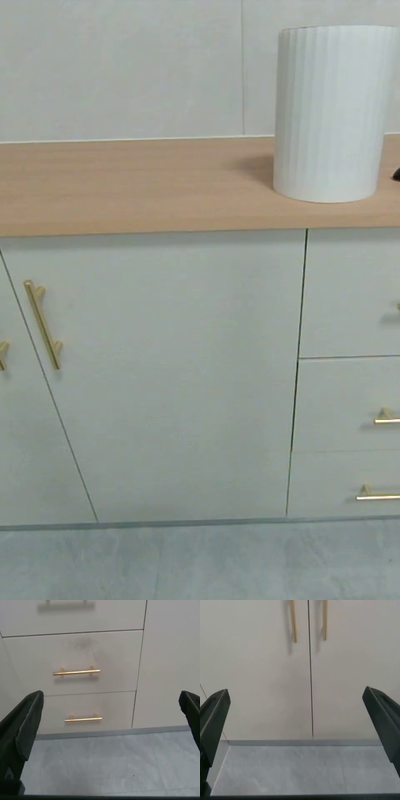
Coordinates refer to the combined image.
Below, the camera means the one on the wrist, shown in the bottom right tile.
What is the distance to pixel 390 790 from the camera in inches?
28.53

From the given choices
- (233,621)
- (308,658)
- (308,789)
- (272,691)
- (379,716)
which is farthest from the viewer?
(308,789)

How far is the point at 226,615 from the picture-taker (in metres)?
0.487

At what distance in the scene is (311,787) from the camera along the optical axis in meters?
0.747

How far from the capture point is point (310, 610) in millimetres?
486

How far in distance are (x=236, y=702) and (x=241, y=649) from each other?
22.7 centimetres

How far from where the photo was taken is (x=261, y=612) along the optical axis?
19.11 inches

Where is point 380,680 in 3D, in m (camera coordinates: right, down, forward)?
(0.268, -0.066, 0.625)

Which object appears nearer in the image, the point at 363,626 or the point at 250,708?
the point at 363,626

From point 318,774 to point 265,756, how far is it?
267 millimetres

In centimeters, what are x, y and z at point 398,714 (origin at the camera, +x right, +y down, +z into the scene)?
(5.4, 0.8, 10.3)

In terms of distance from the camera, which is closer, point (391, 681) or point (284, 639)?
point (284, 639)

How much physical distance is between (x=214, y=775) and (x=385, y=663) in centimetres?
82.7

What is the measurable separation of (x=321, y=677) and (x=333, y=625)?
0.561 ft

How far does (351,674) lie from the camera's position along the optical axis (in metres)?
0.610

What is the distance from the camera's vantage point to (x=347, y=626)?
0.515 meters

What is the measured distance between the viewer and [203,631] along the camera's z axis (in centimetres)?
51.1
